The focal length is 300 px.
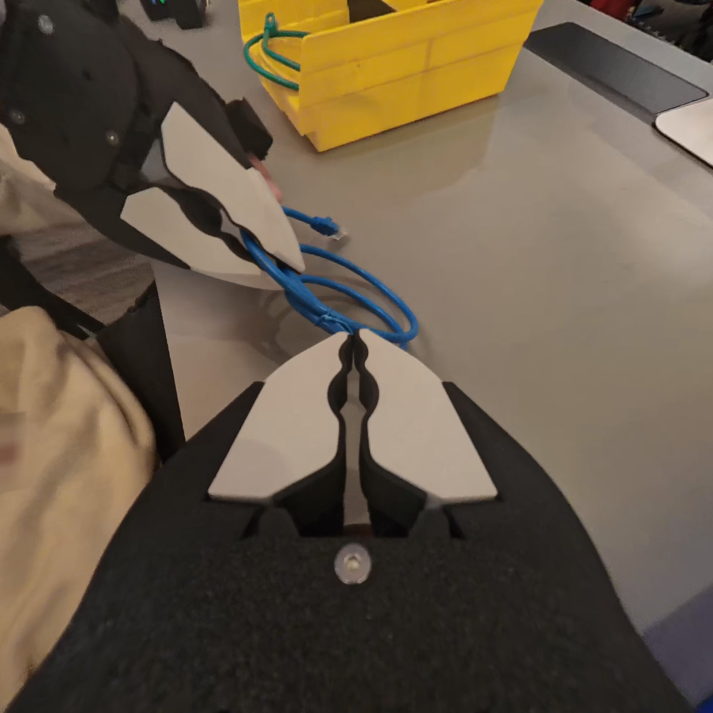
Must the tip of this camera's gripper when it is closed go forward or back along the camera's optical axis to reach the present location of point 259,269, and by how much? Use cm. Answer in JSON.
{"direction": "forward", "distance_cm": 2.2}

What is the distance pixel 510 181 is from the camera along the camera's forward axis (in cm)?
32.3

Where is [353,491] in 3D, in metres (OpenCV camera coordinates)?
(-0.002, 0.088, 0.196)

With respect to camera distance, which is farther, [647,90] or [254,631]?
[647,90]

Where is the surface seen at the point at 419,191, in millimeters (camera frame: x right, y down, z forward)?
(67, -177, 321)

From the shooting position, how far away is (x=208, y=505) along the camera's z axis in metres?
0.06

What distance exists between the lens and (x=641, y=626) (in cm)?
16.1

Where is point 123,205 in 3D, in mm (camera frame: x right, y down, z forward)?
(-121, -78, 155)

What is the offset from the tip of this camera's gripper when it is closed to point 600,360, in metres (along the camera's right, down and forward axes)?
(0.189, 0.012, 0.086)

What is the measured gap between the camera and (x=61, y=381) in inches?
10.04

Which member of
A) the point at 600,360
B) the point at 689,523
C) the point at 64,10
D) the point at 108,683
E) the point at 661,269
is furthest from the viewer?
the point at 661,269

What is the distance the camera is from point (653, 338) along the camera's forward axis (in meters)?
0.24

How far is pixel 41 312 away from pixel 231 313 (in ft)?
0.64

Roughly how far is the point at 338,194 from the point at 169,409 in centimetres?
28.2

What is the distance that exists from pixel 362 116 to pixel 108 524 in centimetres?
44.8

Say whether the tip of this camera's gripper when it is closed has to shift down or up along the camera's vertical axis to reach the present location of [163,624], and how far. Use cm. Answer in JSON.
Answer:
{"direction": "down", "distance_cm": 4.8}

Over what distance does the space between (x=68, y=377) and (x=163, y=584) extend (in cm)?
30.8

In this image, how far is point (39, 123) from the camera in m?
0.14

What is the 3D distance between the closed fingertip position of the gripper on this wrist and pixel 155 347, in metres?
0.27

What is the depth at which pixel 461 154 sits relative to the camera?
34.6 cm

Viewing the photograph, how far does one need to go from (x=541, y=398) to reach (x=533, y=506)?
18.5 centimetres

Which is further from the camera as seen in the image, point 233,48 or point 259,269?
point 233,48

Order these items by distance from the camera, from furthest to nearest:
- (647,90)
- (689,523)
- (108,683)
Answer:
1. (647,90)
2. (689,523)
3. (108,683)

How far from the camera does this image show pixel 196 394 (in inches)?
9.03

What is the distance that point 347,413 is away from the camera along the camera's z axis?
8.61 inches

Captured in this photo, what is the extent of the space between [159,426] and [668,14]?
12.079ft
